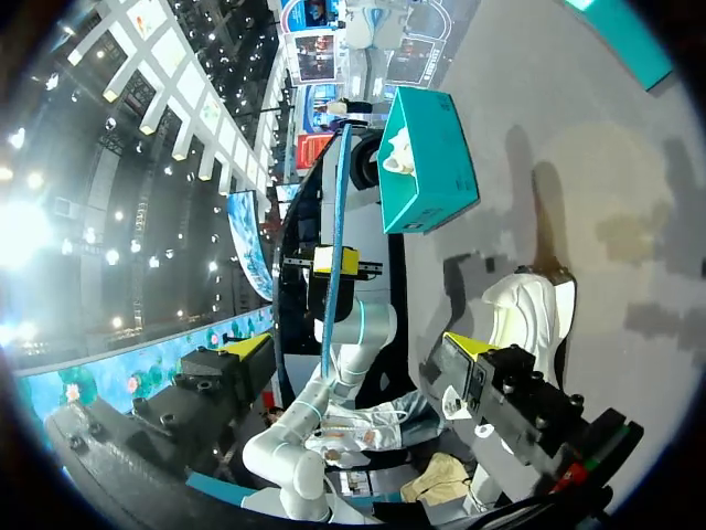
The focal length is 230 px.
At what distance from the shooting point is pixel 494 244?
39.4 centimetres

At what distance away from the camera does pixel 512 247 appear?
0.340m

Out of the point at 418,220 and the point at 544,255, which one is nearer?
the point at 544,255

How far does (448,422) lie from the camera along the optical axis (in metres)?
0.531

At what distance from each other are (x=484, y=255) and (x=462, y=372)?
0.410 m

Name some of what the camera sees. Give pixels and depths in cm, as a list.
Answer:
- insole (520, 322): 22.0 cm

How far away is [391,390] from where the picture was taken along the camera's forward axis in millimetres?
2436

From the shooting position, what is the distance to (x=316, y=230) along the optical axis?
9.245ft

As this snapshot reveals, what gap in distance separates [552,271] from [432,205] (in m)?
0.290

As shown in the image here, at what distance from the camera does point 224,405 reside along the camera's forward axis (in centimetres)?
5.6

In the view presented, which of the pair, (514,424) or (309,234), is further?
(309,234)

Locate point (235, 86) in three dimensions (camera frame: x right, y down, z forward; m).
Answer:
(-4.274, -5.849, 5.769)

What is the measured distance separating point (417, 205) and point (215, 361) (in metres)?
0.472

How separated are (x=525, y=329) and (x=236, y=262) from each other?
7727 mm

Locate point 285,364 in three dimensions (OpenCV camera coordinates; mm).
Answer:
(-902, 1365, 2572)

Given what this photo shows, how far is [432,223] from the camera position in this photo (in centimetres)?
64.7

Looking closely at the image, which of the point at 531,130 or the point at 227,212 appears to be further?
the point at 227,212

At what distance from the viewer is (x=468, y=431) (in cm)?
41.5
